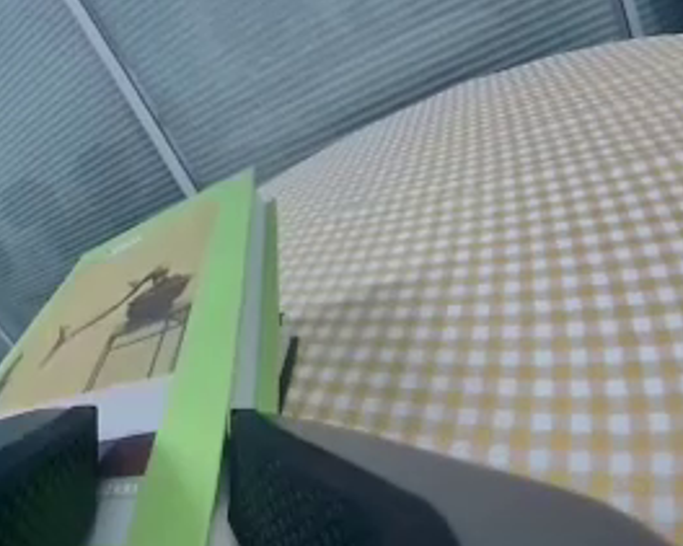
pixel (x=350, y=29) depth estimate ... 742 mm
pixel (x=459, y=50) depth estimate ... 783 mm
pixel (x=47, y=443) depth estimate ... 65 mm
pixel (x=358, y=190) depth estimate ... 532 mm
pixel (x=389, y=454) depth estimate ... 82 mm
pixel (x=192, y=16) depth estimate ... 685 mm
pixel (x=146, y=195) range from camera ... 898 mm
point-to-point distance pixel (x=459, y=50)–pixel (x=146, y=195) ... 797 mm
